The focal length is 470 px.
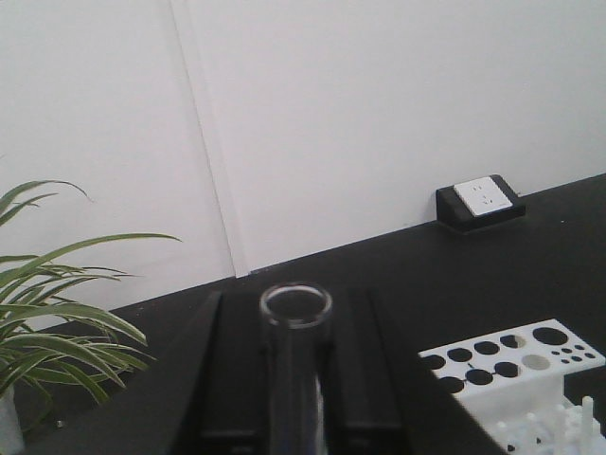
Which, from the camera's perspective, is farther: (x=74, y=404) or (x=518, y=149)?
(x=518, y=149)

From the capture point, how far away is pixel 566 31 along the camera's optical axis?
0.955 meters

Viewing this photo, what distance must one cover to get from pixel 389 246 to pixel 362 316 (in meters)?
0.835

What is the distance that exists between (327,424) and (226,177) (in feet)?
2.564

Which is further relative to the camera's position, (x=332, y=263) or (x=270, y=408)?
(x=332, y=263)

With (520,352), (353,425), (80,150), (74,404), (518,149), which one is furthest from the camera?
(518,149)

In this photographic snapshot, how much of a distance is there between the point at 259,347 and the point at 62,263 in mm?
820

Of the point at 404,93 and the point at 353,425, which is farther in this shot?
the point at 404,93

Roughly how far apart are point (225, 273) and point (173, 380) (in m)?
0.838

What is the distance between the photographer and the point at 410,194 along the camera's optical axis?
0.966 m

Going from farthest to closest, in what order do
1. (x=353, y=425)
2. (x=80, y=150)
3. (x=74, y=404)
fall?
(x=80, y=150) > (x=74, y=404) > (x=353, y=425)

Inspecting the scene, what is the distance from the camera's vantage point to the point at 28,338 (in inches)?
16.08

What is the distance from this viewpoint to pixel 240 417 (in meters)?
0.075

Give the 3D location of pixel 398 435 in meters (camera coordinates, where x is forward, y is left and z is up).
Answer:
(0.070, -0.015, -0.034)

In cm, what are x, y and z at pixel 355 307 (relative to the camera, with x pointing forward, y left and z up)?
(10.5, -1.4, -2.3)

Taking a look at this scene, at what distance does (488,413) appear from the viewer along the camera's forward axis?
0.421m

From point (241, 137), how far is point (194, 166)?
0.098 m

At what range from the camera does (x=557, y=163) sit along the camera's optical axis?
1044mm

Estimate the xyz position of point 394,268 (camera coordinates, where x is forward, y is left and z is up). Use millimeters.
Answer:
(833, -180, -110)

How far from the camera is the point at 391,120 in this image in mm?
906

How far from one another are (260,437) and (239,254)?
2.736 ft

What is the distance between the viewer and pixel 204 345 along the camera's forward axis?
0.091 metres

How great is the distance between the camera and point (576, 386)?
0.522 metres
